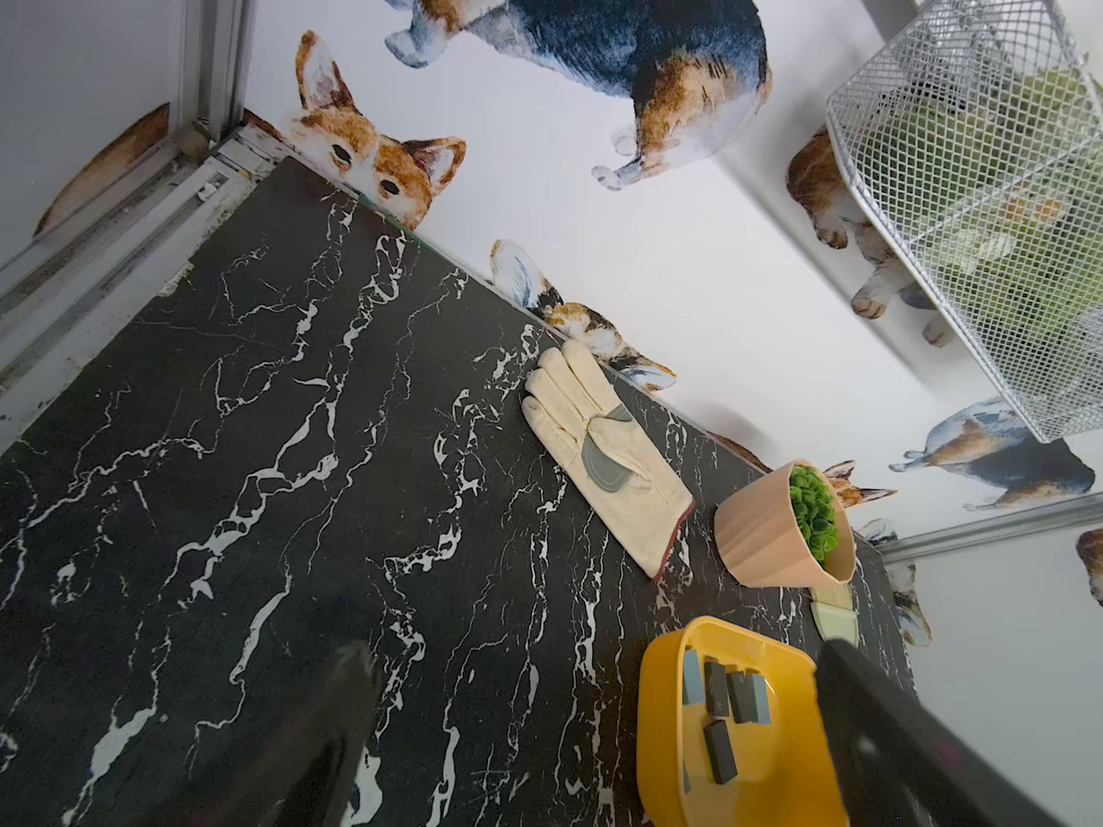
Query: Gust hitting the peach plant pot located at (759, 538) on its centre-facing side: would it move right or left in the photo?
Result: right
Query: Suppose the image were accidentally flipped top-to-bottom. On which side of centre would the peach plant pot located at (759, 538) then be, right or left?
Result: right
